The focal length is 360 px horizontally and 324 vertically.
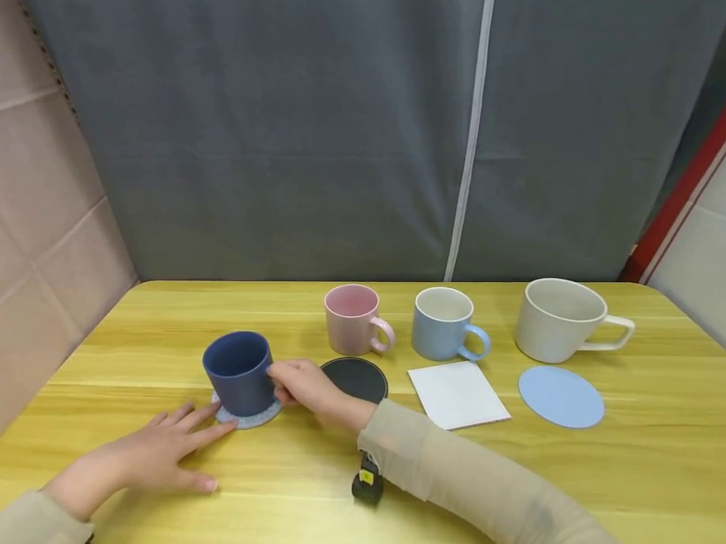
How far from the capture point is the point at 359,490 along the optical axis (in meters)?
0.374

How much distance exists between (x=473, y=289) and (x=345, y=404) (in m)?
0.407

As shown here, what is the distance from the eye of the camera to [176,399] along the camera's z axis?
49.1cm

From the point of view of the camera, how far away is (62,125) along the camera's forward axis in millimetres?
567

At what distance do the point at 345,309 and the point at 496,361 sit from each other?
9.24 inches

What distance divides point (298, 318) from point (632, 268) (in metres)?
0.659

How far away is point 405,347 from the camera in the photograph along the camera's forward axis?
0.568 meters

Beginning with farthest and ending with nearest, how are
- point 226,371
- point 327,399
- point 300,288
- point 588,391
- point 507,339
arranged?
point 300,288 > point 507,339 > point 588,391 > point 226,371 > point 327,399

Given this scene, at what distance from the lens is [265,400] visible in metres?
0.459

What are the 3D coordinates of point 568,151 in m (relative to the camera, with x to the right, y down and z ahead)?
(0.314, -0.206, 0.571)

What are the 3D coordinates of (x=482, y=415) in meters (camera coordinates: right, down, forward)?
(0.148, 0.199, 0.462)

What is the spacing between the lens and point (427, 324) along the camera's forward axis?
0.516 metres

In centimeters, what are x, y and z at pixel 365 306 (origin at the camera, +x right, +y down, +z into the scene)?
(0.3, 5.4, 51.7)

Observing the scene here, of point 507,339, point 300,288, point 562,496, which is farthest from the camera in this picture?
point 300,288

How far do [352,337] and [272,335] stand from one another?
0.148 metres

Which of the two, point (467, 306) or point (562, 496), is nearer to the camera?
point (562, 496)

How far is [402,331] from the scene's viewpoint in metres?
0.603

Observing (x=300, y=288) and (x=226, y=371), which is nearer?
(x=226, y=371)

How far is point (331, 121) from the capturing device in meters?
0.543

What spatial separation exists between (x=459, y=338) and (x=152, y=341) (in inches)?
19.24

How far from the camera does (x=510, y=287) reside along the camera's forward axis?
70.4 centimetres

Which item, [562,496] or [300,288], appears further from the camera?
[300,288]

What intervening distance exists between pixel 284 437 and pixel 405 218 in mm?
422
